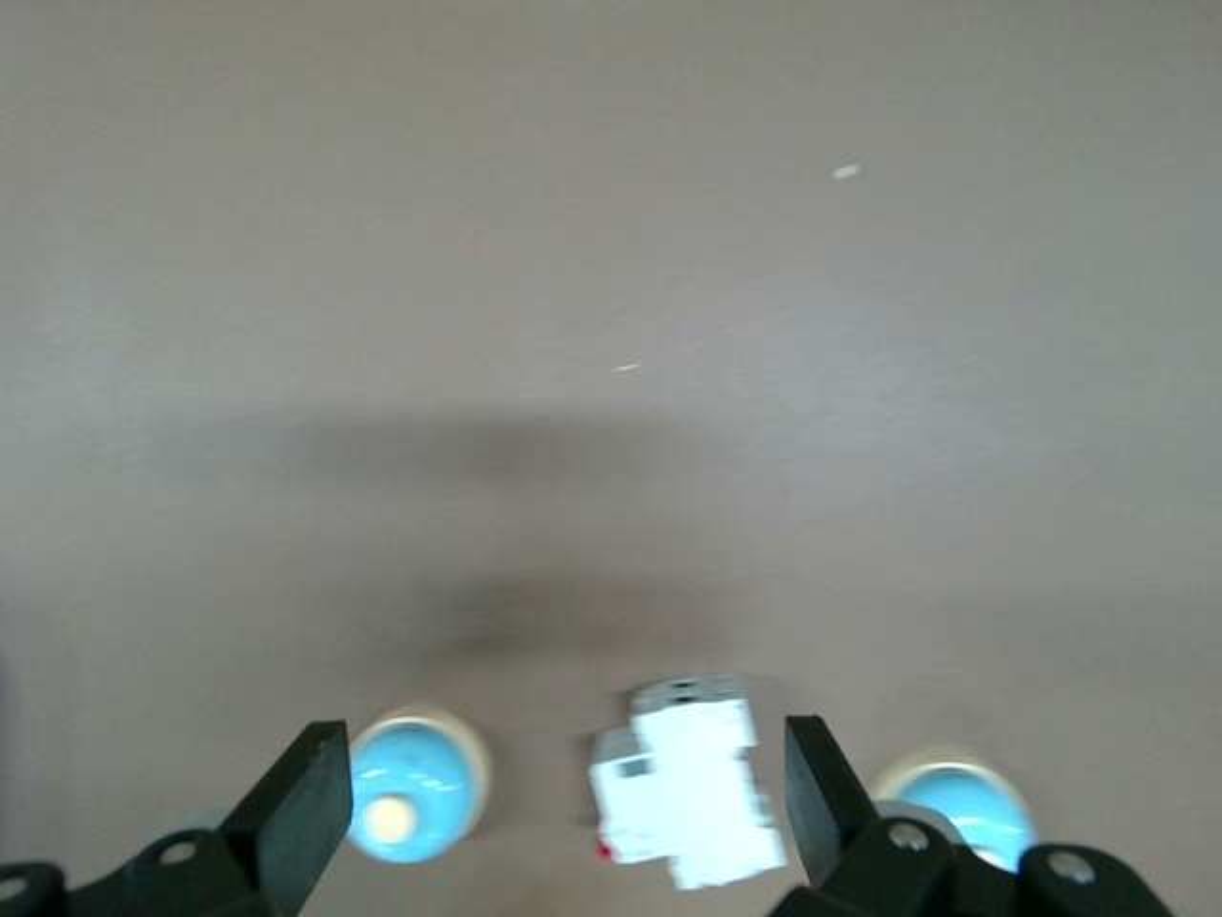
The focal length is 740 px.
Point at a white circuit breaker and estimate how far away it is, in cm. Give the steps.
Pixel: (673, 782)
Edge pixels: (598, 806), (748, 769)
Span in the image = √((748 − 598)² + (806 − 769)²) = 154 px
Real span ≈ 6.4 cm
Depth = focal length × real span / span in the image = 740 × 6.4 / 154 = 30.8 cm
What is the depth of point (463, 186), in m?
0.333
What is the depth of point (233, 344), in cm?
34.3
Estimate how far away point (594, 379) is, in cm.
33.3
